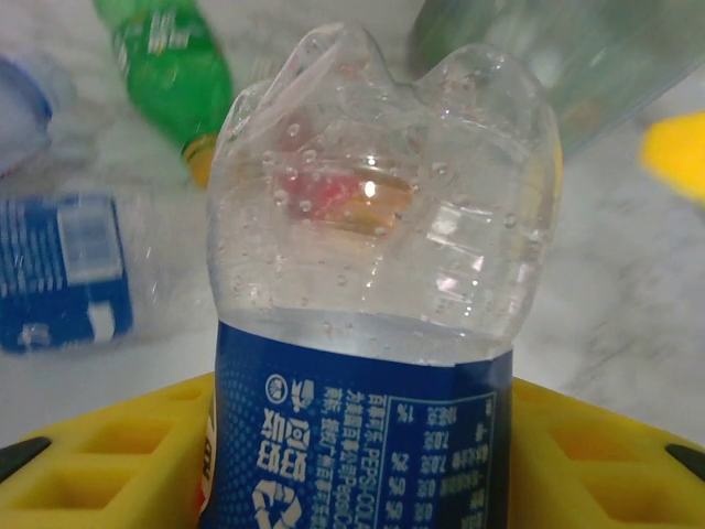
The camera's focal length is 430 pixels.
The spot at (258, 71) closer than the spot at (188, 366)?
No
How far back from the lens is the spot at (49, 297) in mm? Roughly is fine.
155 mm
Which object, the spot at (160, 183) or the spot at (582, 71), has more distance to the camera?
The spot at (582, 71)
